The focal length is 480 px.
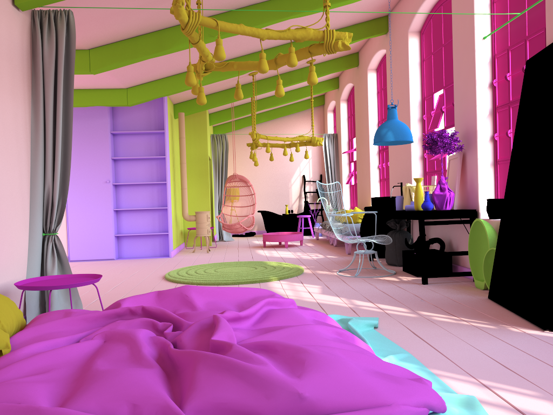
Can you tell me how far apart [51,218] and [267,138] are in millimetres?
5749

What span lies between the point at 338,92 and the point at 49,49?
911 cm

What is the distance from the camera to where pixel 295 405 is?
1.54 metres

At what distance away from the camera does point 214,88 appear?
973cm

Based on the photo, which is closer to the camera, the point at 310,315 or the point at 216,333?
the point at 216,333

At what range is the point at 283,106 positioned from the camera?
14219 millimetres

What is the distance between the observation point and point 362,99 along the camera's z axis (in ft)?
33.1

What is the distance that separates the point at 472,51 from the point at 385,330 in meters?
3.56

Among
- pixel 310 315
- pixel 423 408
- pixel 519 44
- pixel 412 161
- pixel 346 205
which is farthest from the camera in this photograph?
pixel 346 205

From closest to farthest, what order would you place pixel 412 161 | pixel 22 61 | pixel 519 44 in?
pixel 22 61 < pixel 519 44 < pixel 412 161

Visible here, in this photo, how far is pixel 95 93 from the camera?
25.9 ft

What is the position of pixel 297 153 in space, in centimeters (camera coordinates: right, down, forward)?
(64, -179, 1448)

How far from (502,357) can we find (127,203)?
7.48 meters

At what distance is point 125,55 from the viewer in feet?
19.5

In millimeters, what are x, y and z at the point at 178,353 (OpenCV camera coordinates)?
(-364, 520, 1780)

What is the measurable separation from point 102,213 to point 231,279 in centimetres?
401

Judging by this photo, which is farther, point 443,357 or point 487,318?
point 487,318

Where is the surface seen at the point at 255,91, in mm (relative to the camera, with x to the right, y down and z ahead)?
(-451, -2578, 10128)

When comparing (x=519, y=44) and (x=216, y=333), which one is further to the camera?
(x=519, y=44)

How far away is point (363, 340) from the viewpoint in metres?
3.12

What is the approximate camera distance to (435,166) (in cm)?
704

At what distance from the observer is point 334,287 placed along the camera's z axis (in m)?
5.32

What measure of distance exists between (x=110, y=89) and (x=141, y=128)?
118cm
